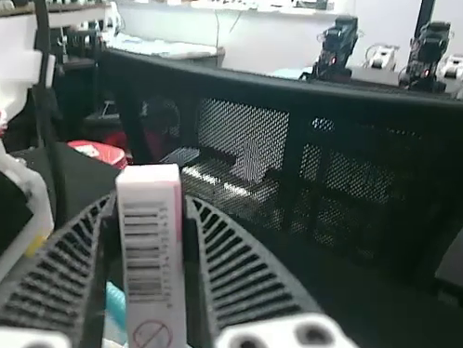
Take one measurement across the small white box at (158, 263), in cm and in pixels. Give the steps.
True size ≈ 1.7 cm
Edges: (123, 265), (182, 263)
Size in the image = √((182 - 123)² + (265 - 263)²) = 59 px
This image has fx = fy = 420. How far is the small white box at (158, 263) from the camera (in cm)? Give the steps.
Depth = focal length × true size / size in the image = 420 × 1.7 / 59 = 12.1 cm
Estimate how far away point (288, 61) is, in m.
2.215
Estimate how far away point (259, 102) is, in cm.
45.8
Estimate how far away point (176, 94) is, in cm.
51.0
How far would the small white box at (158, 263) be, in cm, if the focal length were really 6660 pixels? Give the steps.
Depth = focal length × true size / size in the image = 6660 × 1.7 / 59 = 191.9 cm
